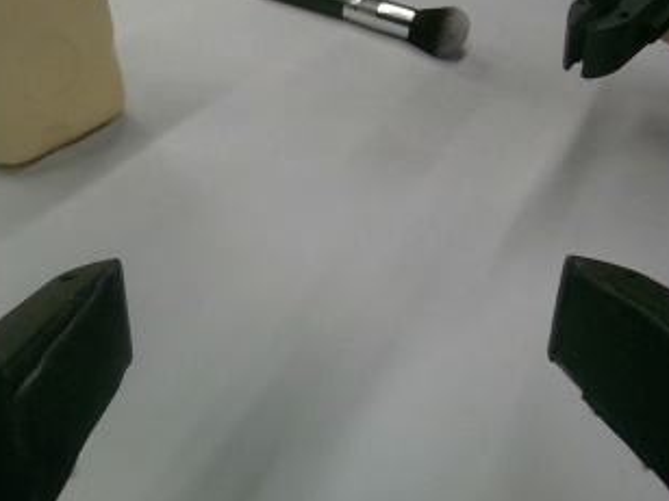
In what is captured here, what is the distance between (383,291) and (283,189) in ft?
0.232

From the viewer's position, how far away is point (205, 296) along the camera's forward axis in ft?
0.607

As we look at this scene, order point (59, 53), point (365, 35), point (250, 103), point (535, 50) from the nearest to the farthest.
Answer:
1. point (59, 53)
2. point (250, 103)
3. point (365, 35)
4. point (535, 50)

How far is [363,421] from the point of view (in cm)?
16.5

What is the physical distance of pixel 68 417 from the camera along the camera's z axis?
6.7cm

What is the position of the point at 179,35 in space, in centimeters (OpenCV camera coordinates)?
(-10.2, -14.1, 30.0)

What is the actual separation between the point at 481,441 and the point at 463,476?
1.4cm

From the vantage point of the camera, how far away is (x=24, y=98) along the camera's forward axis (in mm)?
184

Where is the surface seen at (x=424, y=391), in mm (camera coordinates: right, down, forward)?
(33, 52, 176)

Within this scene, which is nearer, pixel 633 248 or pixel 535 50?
pixel 633 248

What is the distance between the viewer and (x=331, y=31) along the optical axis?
33.3 cm

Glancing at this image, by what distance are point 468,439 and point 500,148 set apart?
0.565 feet

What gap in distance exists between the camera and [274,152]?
0.244 metres

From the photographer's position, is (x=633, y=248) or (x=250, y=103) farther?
(x=250, y=103)

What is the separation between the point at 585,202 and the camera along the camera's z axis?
25.9cm

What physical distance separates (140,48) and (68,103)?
102 millimetres

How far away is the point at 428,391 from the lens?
0.177 meters

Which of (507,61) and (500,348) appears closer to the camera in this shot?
(500,348)

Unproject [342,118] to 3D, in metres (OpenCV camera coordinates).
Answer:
(0.004, -0.076, 0.272)

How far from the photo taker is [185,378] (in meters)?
0.163

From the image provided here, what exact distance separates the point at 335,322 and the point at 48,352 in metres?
0.132

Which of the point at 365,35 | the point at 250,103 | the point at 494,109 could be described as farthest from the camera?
the point at 365,35

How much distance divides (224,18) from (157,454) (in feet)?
0.948
